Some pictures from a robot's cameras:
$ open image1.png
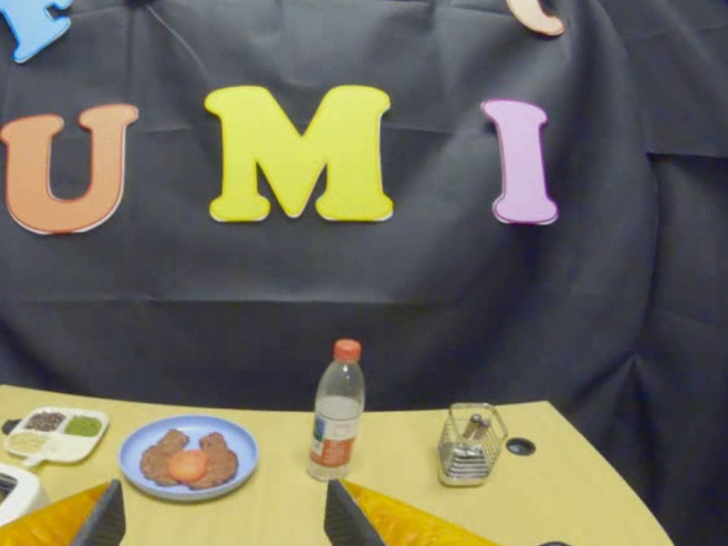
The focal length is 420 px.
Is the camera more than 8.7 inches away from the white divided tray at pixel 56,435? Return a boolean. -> true
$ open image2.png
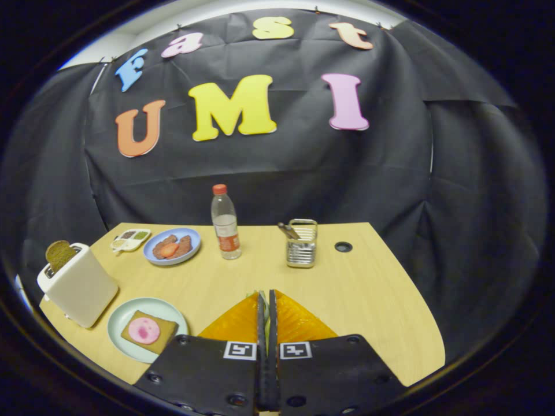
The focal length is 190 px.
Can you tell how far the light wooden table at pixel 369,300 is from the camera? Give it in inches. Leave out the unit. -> 12.4
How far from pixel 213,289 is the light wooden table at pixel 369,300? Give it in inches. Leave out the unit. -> 14.1
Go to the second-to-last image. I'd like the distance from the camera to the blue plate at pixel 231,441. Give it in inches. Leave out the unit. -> 22.7
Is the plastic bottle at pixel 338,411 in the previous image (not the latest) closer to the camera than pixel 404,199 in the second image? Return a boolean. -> true
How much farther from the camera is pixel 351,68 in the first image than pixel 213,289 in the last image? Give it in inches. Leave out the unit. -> 15.5
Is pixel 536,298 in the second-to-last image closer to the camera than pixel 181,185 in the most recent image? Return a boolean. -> false
